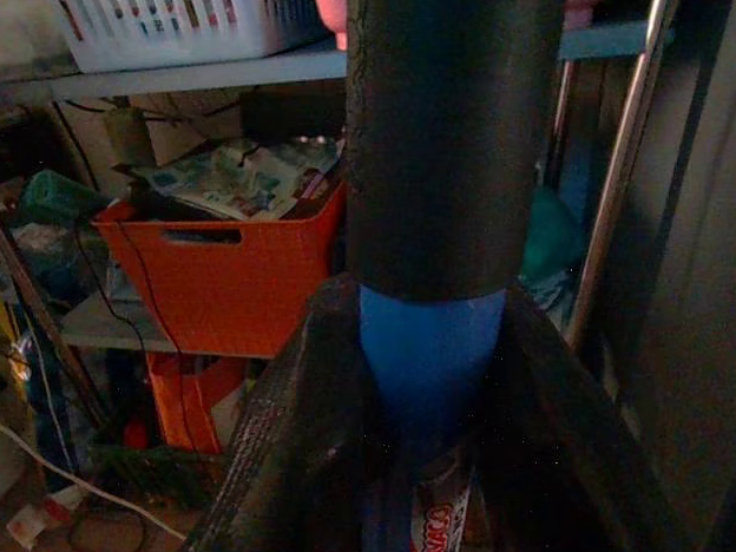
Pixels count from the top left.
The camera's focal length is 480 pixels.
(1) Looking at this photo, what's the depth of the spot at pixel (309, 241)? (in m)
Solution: 0.512
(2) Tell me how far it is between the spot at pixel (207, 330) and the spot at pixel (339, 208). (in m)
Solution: 0.244
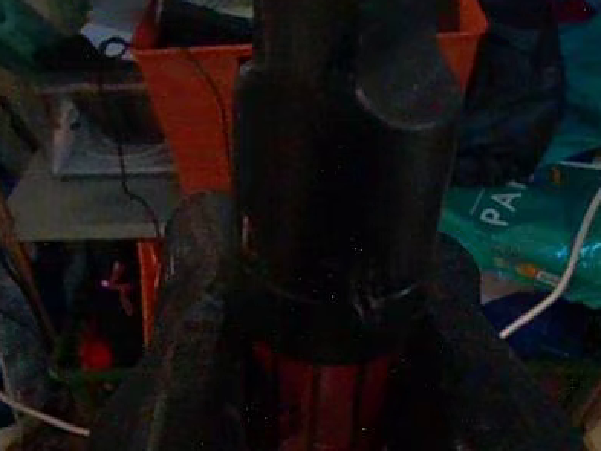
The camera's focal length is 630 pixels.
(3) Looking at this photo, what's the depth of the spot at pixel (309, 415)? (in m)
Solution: 0.073
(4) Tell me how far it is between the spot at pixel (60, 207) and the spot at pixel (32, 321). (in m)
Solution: 0.179
